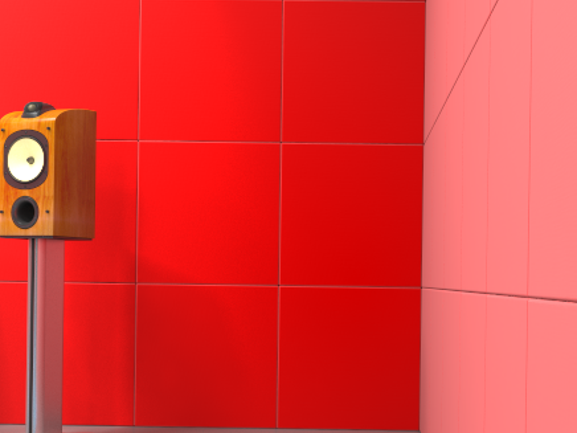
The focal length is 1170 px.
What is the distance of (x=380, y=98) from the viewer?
162 inches

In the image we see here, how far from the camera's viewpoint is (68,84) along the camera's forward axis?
4.18 metres

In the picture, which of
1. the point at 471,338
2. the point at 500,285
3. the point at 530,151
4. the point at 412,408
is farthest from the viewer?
the point at 412,408

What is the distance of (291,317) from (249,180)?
499mm

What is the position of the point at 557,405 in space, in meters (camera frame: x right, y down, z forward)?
(0.31, 0.22, 1.33)

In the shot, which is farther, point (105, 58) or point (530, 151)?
point (105, 58)

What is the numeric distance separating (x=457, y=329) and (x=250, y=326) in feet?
5.06

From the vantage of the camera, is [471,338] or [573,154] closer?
[573,154]

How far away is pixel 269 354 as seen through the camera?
4.09 meters

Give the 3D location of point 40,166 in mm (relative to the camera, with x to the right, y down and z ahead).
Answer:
(-748, -150, 3602)

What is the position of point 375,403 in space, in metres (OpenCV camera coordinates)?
(0.30, 0.65, 4.06)

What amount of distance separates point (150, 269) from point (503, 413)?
247 centimetres

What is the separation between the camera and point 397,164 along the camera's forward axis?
4.10m

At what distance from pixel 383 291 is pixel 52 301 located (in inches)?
44.8

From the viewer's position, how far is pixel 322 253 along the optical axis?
4.10m

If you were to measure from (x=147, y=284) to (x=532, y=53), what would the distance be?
2.71m

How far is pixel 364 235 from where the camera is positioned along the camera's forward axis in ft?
13.4

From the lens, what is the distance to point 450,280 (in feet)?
9.37

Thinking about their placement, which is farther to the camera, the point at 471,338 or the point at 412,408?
the point at 412,408

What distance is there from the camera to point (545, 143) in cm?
146

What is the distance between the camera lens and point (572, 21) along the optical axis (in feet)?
4.25

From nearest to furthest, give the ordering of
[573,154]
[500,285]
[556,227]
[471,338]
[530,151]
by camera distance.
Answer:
[573,154] < [556,227] < [530,151] < [500,285] < [471,338]

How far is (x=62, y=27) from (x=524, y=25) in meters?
2.79
